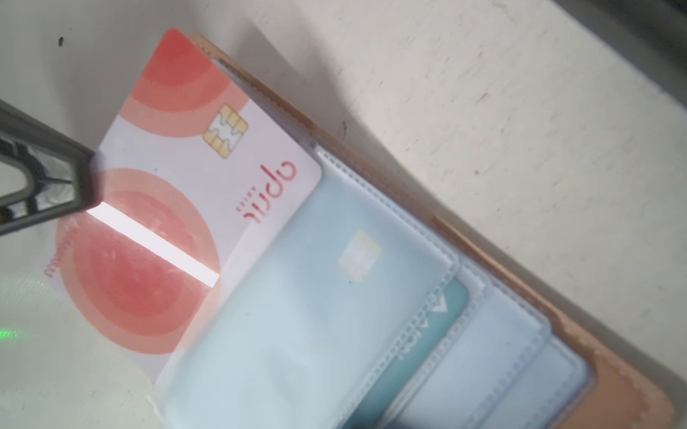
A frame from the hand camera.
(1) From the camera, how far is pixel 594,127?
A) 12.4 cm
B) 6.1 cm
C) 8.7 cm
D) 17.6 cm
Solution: C)
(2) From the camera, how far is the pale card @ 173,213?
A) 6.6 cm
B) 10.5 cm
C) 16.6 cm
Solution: B)
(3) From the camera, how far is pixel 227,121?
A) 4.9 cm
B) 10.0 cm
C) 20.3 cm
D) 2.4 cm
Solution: B)
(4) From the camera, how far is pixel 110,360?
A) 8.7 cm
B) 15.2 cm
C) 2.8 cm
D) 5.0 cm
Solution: B)
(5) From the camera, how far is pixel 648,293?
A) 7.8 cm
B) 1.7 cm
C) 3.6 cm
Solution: A)
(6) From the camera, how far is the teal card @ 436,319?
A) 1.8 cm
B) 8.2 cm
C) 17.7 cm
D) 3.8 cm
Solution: B)
